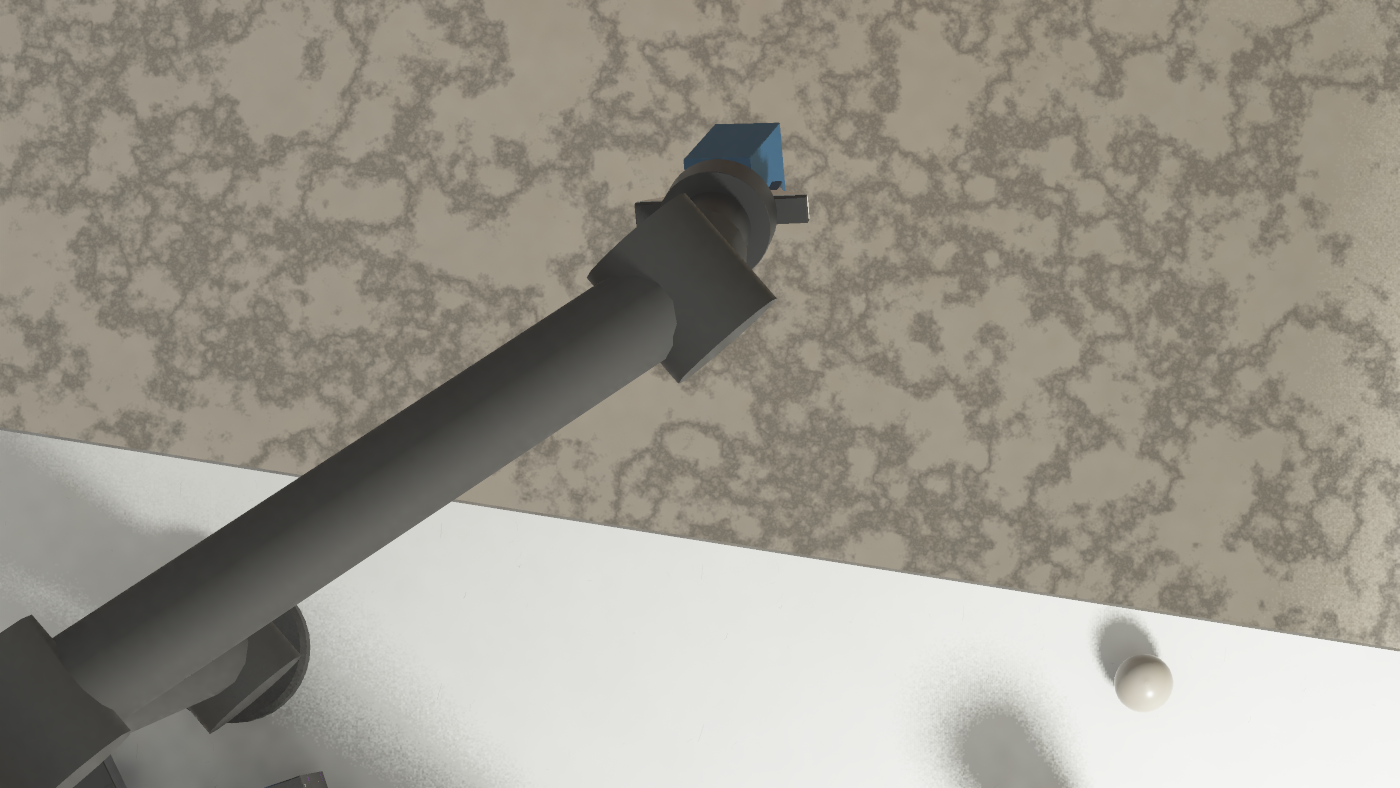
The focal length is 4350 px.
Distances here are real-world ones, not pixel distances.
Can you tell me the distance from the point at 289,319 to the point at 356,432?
11.3 cm

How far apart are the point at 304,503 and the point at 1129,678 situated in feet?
2.323

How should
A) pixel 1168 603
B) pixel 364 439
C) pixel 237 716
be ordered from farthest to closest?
pixel 1168 603 > pixel 237 716 > pixel 364 439

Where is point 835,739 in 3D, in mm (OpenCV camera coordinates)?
(92, 234, 2952)

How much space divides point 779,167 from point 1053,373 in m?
0.934

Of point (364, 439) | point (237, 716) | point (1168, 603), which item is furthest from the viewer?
point (1168, 603)

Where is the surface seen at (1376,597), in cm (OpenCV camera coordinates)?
(57.7, 17.3, 370.8)

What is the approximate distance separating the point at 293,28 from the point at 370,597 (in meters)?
0.914

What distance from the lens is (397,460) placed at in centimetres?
246.8

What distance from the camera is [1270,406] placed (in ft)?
12.203

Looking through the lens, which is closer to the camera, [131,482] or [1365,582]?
[131,482]

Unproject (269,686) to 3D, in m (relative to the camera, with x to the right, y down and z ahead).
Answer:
(-0.282, 0.191, 2.848)

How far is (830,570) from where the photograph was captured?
2960 mm

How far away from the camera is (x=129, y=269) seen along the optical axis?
3.729m

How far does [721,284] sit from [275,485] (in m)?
0.519

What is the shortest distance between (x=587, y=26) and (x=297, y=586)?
4.525ft

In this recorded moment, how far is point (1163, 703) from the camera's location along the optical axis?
2926mm

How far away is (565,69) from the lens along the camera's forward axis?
3.740 metres

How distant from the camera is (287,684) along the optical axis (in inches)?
114.95

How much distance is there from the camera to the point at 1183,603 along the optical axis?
3.708 m

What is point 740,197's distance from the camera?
2.709 metres

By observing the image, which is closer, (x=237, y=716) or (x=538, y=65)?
(x=237, y=716)
